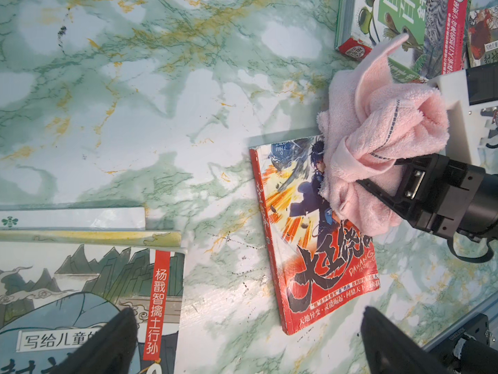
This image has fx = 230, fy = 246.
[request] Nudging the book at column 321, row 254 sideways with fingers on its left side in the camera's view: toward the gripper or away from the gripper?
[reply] Away from the gripper.
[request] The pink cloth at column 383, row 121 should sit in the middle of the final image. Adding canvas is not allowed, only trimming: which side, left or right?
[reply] Left.
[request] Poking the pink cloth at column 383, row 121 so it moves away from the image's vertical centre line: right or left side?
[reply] Left.
